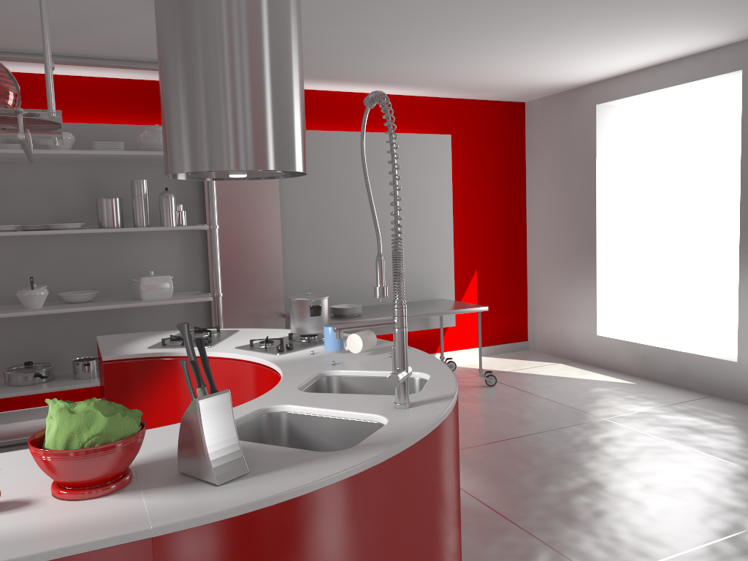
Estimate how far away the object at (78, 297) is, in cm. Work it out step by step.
Endpoints: (58, 294), (99, 292)
Real size ≈ 28.9 cm
Size in the image = √((99 − 58)² + (294 − 292)²) = 41 px
Focal length ≈ 650 px
Depth = focal length × real size ÷ size in the image = 650 × 28.9 ÷ 41 = 458.2 cm
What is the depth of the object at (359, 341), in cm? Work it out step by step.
Endpoints: (345, 346), (376, 338)
Real size ≈ 13.1 cm
Size in the image = √((376 − 345)² + (346 − 338)²) = 32 px
Depth = focal length × real size ÷ size in the image = 650 × 13.1 ÷ 32 = 266.1 cm
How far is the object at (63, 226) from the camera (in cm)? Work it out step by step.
Endpoints: (47, 226), (84, 225)
Real size ≈ 25.1 cm
Size in the image = √((84 − 47)² + (226 − 225)²) = 37 px
Depth = focal length × real size ÷ size in the image = 650 × 25.1 ÷ 37 = 440.9 cm
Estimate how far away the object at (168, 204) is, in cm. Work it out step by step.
Endpoints: (166, 187), (169, 226)
Real size ≈ 27.3 cm
Size in the image = √((169 − 166)² + (226 − 187)²) = 39 px
Depth = focal length × real size ÷ size in the image = 650 × 27.3 ÷ 39 = 455.0 cm
